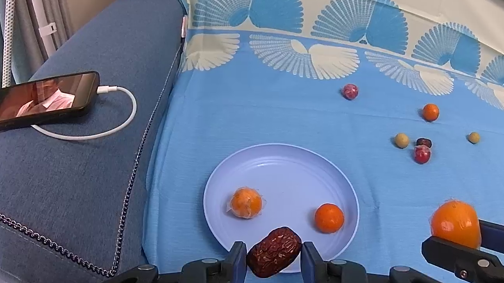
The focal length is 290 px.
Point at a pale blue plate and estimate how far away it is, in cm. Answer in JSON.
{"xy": [283, 166], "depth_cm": 41.5}
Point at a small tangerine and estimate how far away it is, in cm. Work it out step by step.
Pixel: (329, 217)
Edge pixels: (314, 218), (344, 218)
Apparent size = 344 - 314 = 30 px
Real size ≈ 3.8 cm
Distance from the camera = focal length · real size / apparent size = 290 · 3.8 / 30 = 36.7 cm
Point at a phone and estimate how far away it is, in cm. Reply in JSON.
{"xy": [37, 101], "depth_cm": 22.1}
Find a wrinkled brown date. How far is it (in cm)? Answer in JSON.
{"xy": [273, 252], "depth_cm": 14.2}
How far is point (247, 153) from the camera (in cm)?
40.5
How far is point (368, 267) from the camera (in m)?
0.334
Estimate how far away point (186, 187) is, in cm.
37.7
